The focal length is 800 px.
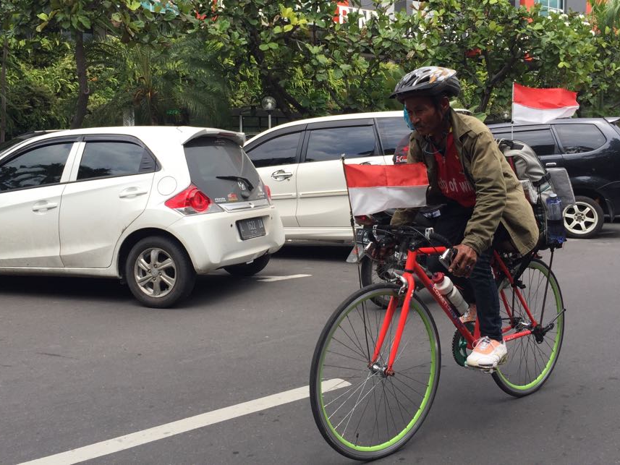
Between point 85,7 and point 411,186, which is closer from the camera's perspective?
point 411,186

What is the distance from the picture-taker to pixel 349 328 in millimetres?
3450

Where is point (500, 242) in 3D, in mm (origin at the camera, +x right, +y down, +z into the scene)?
(967, 51, 4064)

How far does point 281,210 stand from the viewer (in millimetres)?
9744

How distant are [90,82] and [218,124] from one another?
15.0 feet

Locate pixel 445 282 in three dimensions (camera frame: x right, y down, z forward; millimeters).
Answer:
(645, 238, 3821)

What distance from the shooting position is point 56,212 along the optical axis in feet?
23.8

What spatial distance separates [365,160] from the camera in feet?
29.8

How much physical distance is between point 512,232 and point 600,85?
1864 centimetres

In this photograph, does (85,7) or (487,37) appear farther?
(487,37)

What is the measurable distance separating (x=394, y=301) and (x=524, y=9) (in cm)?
1480

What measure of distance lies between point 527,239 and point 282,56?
11.5 meters

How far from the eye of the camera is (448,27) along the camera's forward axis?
56.5 ft

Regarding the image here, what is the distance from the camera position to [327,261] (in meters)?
9.76

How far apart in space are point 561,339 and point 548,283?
15.3 inches

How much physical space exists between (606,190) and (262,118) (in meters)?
11.8

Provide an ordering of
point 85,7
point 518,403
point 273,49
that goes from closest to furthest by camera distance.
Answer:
point 518,403 < point 85,7 < point 273,49

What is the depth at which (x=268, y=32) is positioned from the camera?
14291mm

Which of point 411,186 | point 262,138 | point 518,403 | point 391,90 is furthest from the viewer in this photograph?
point 391,90

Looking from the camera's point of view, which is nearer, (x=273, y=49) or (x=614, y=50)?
(x=273, y=49)

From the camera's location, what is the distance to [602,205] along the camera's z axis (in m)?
12.2

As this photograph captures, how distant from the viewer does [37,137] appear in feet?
25.0

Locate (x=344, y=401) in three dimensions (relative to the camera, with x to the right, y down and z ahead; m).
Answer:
(0.15, 0.74, 3.49)
